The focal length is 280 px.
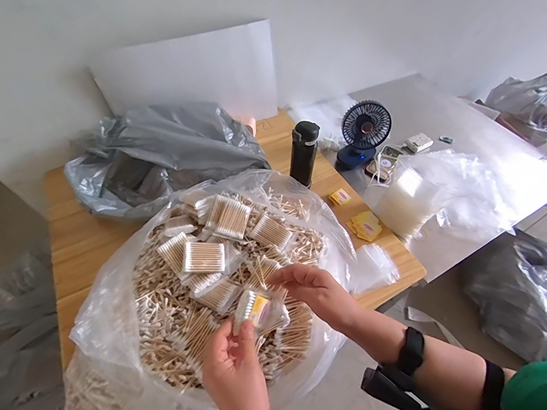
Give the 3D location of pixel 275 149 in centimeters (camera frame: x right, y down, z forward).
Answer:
(0.8, -20.1, 102.1)

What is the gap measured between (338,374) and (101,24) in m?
1.322

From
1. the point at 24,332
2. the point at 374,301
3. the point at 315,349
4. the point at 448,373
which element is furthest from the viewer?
the point at 24,332

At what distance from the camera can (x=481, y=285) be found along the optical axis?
3.556 feet

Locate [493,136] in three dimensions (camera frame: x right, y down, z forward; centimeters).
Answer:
(97.6, -30.4, 119.4)

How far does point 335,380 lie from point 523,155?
4.035 feet

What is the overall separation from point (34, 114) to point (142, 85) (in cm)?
26.8

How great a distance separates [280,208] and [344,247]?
198 mm

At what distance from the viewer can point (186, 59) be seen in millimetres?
804

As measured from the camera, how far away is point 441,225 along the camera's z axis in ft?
2.689

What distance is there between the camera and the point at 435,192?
0.628 metres

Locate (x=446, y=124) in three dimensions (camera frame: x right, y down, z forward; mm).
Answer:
(873, -409, 1370)

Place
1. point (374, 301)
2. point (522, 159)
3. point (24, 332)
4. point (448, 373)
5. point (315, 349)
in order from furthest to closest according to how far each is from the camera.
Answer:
1. point (522, 159)
2. point (24, 332)
3. point (374, 301)
4. point (315, 349)
5. point (448, 373)

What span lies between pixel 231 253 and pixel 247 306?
19.3 centimetres

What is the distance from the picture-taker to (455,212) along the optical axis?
822 mm

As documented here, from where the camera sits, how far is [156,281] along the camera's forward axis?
1.791ft

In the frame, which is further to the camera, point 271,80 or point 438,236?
point 271,80

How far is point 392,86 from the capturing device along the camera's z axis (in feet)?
4.752

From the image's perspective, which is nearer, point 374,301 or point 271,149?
point 374,301

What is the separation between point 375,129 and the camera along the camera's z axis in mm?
918

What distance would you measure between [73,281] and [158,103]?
509mm

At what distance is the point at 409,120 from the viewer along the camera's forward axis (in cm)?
153.1

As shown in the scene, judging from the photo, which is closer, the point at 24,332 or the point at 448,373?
the point at 448,373
